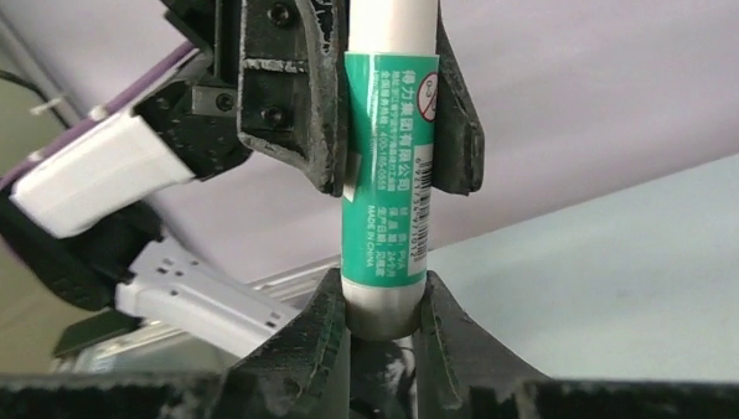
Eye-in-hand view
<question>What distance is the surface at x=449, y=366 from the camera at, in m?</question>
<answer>0.080 m</answer>
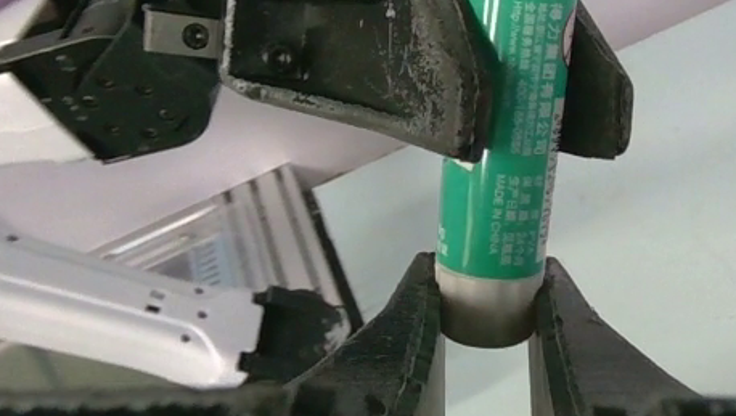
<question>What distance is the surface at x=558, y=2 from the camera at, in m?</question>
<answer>0.099 m</answer>
